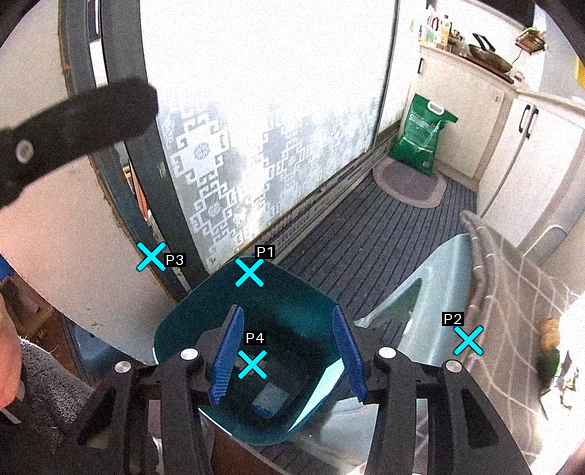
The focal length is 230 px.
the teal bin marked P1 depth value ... 35.9cm.
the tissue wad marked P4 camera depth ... 46.8cm.
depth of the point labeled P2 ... 9.4cm.
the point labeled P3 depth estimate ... 29.8cm.
